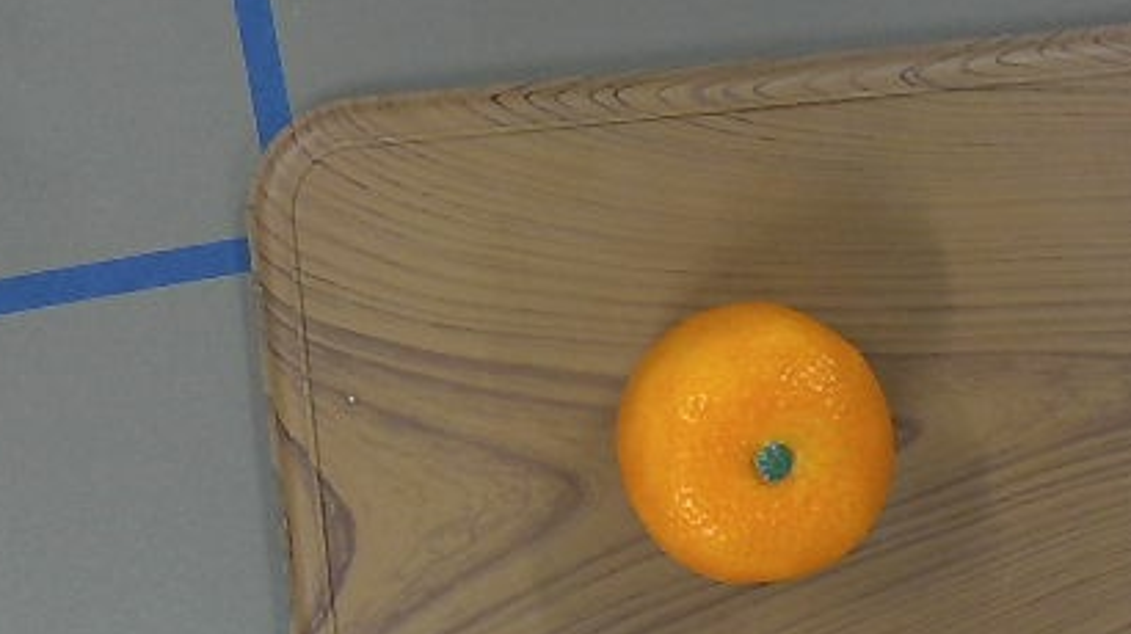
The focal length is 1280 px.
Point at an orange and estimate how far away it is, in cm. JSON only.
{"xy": [751, 423], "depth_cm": 30.5}
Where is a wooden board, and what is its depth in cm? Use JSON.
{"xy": [1057, 230], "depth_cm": 36.0}
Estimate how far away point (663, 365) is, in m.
0.316
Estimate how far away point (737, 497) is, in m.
0.306
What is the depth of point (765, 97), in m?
0.357
